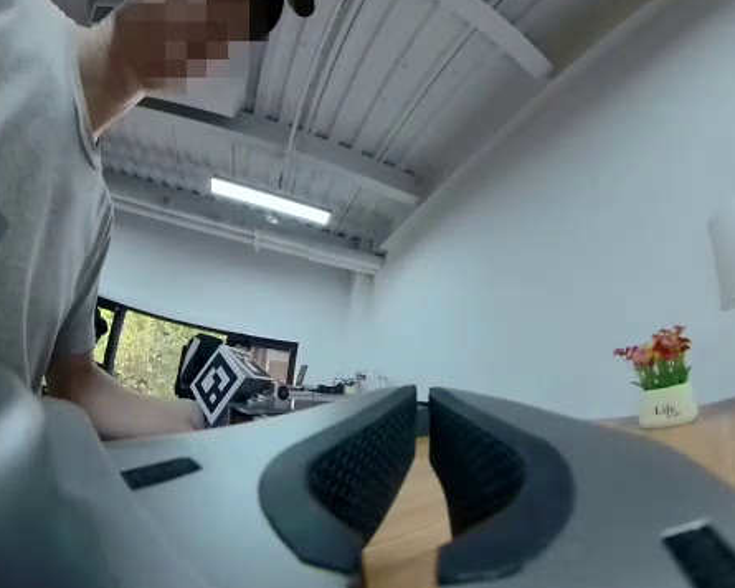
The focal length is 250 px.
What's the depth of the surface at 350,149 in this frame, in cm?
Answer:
about 216.2cm
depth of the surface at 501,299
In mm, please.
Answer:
about 1332mm
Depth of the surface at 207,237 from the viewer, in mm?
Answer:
about 3455mm
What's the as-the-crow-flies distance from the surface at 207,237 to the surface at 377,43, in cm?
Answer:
about 340.6cm
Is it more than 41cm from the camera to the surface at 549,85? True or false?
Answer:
true
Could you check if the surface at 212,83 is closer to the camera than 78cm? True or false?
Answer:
false
